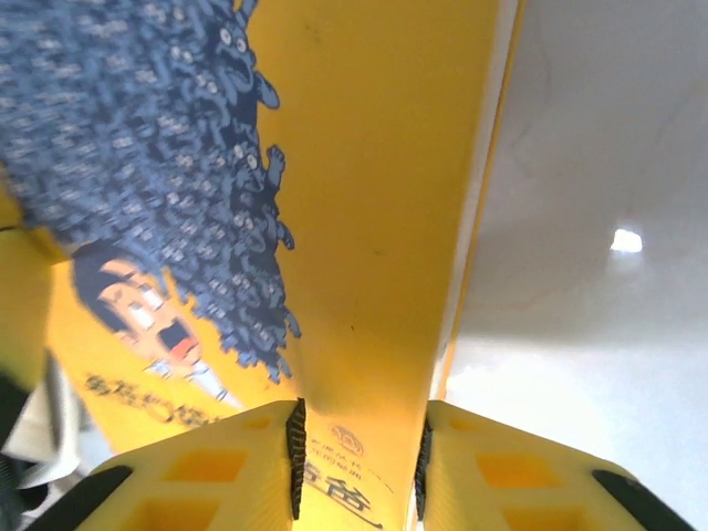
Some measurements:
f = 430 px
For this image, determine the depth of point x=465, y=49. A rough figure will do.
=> approximately 6 centimeters
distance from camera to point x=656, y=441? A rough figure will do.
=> approximately 9 centimeters
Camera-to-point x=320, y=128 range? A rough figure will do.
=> approximately 7 centimeters
